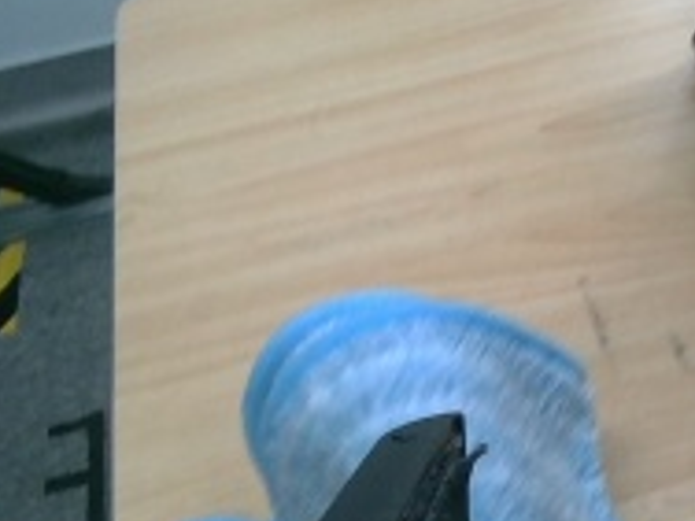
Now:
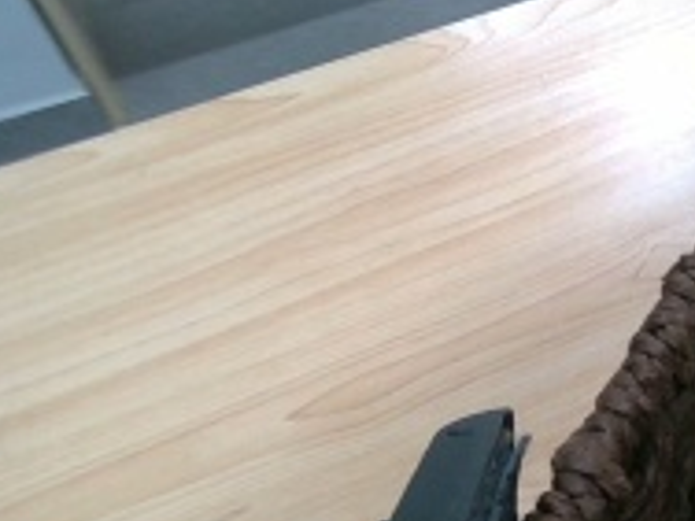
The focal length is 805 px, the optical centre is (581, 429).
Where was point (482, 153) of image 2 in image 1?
out of view
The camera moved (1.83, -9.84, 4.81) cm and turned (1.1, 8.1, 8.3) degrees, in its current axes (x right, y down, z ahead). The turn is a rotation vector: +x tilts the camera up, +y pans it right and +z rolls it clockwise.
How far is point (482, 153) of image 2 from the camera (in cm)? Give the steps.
Same point in image 1: out of view, so can't triangulate
Depth by eye ≈ 32.4 cm
